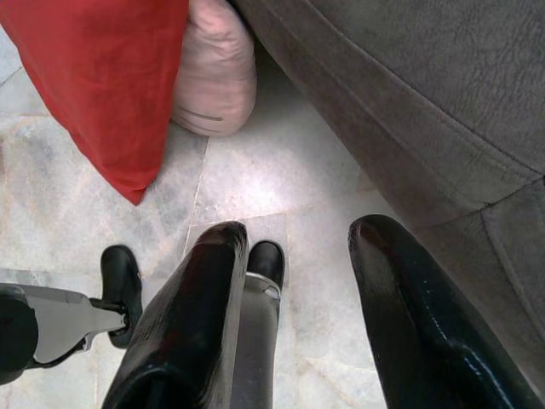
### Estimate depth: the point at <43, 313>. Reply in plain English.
Close to 388 millimeters.

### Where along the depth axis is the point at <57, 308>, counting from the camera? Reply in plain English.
Looks like 413 millimeters.

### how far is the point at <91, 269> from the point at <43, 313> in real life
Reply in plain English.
Looks like 307 millimeters.

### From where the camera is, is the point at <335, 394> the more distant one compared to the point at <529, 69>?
Yes.

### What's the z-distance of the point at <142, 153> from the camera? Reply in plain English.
Depth: 555 millimeters.

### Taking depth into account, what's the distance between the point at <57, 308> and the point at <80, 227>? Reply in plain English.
Somewhere around 309 millimeters.

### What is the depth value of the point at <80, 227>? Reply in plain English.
Maybe 684 millimeters.

